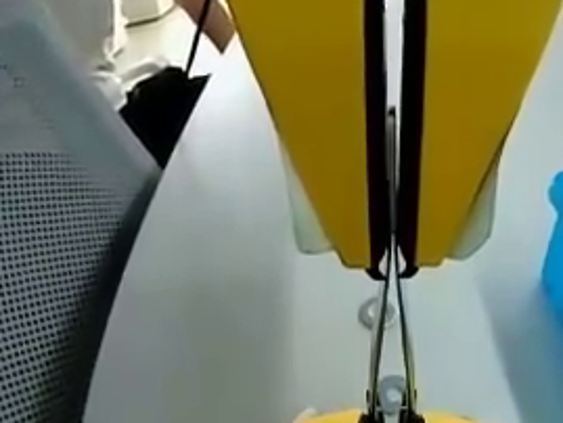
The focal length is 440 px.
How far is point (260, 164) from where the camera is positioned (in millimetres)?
275

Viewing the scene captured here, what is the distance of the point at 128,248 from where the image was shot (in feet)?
0.867

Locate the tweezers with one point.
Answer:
[388,350]

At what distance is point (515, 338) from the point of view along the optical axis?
15.2 centimetres

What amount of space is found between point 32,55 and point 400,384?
0.259 m

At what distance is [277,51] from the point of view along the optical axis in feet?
0.183

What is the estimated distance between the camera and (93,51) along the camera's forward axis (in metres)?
0.746

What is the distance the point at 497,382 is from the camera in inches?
5.48

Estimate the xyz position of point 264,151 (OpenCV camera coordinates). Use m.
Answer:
(-0.011, -0.038, 0.286)

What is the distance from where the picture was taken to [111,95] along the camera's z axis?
0.801 metres

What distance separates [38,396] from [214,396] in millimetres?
96

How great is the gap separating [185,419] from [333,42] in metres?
0.147

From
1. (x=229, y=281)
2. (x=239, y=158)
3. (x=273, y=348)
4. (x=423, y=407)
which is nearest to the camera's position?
(x=423, y=407)

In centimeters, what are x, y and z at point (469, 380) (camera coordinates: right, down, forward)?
(6.6, 6.3, 14.3)

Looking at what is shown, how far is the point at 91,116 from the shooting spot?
0.837ft

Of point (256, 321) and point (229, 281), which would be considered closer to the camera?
point (256, 321)

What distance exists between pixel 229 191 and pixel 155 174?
2.67 inches

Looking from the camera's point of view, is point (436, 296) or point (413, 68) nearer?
point (413, 68)
